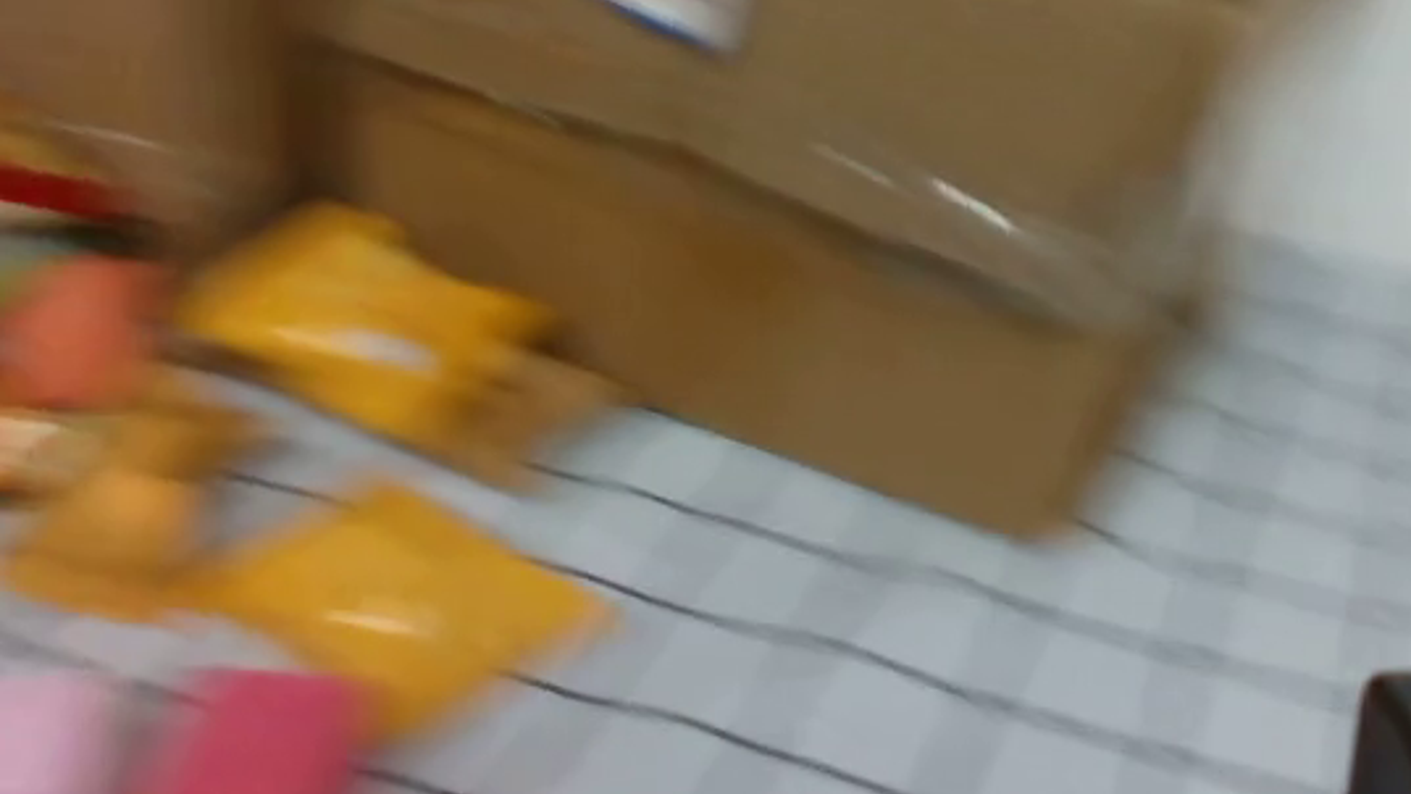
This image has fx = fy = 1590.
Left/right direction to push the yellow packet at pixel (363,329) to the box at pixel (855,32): right.
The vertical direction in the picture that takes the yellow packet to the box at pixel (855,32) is up.
